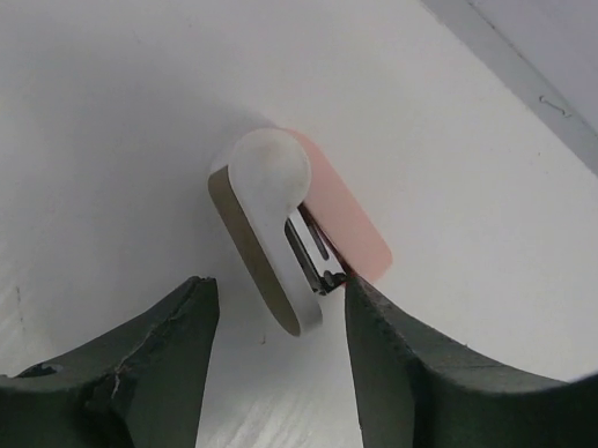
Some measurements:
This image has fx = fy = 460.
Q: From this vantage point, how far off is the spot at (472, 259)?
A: The spot at (472, 259) sits about 18.9 centimeters away.
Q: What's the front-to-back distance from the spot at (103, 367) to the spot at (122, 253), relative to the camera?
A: Something like 7.0 centimeters.
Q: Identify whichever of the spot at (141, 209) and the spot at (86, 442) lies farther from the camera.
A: The spot at (141, 209).
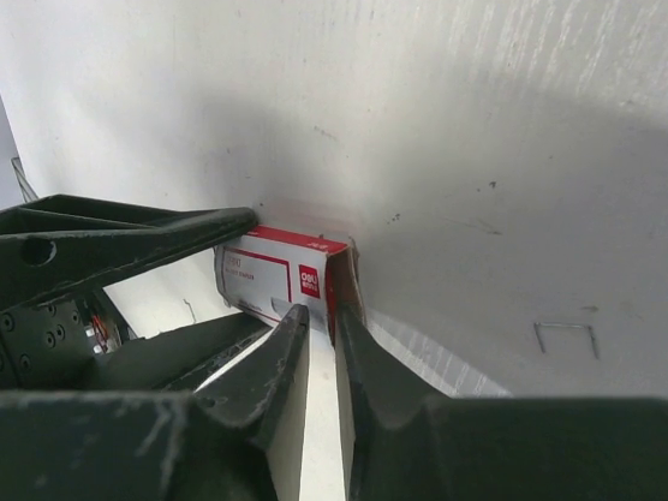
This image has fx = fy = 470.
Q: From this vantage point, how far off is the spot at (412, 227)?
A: The spot at (412, 227) sits about 12.6 centimeters away.
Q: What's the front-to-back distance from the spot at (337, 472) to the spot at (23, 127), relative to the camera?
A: Something like 30.9 centimeters.
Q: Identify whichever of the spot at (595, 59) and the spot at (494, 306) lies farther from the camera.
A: The spot at (494, 306).
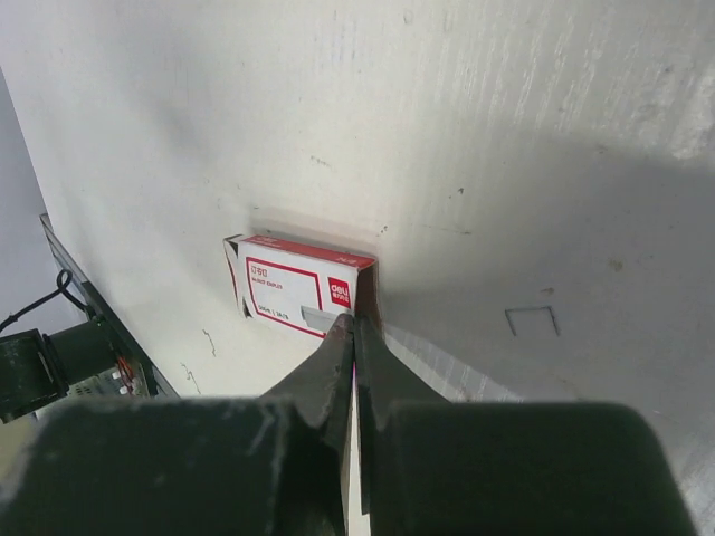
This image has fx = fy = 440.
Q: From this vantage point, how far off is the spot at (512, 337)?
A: The spot at (512, 337) sits about 11.5 centimeters away.
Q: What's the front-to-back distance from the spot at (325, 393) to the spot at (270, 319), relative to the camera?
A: Something like 10.2 centimeters.
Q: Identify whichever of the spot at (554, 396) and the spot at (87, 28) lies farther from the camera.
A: The spot at (87, 28).
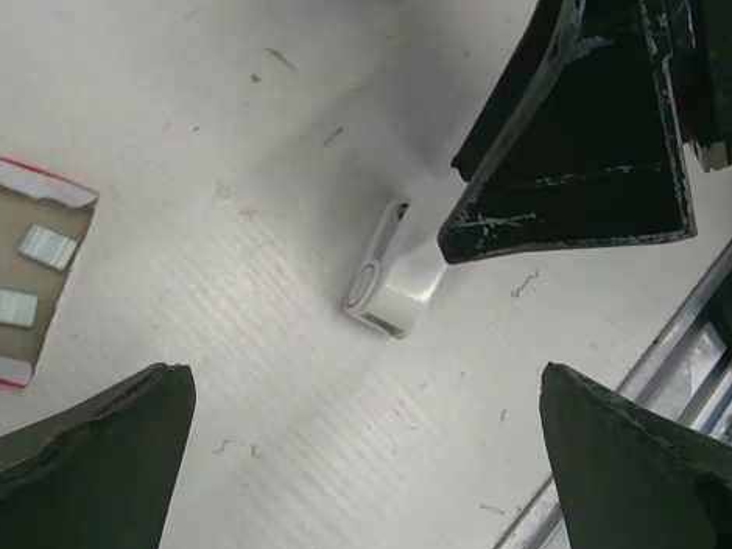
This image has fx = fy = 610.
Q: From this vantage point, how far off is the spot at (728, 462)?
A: The spot at (728, 462) sits about 8.5 centimeters away.
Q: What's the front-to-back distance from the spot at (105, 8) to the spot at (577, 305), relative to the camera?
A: Something like 7.1 centimeters.
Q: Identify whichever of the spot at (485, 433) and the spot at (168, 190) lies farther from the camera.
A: The spot at (485, 433).
